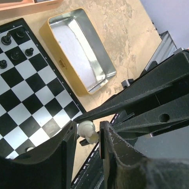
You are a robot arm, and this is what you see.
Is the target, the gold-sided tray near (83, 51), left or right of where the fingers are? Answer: left
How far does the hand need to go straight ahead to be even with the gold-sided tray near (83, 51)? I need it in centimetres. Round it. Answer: 31 centimetres
